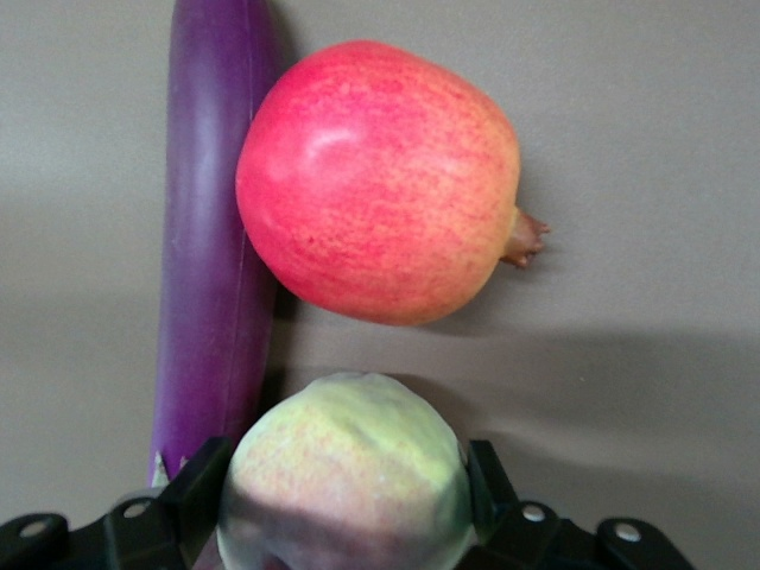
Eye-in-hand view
Lining my fingers up with the pomegranate seen at [378, 166] takes a sideways move of one centimetre to the right.
